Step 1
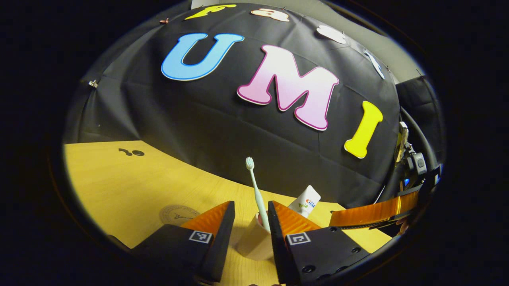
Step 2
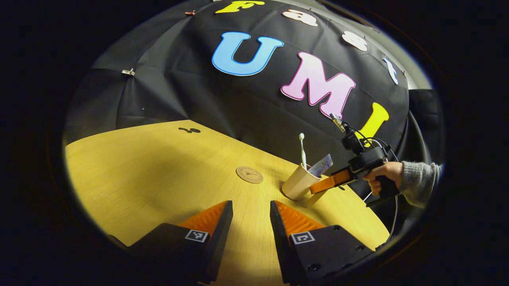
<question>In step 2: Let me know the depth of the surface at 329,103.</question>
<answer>~0.513 meters.</answer>
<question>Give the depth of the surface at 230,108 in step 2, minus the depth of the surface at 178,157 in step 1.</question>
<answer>0.135 meters.</answer>
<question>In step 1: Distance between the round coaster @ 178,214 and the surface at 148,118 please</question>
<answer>~0.477 meters.</answer>
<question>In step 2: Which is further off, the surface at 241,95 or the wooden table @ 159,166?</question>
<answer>The surface at 241,95.</answer>
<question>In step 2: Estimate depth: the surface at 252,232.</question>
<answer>~0.192 meters.</answer>
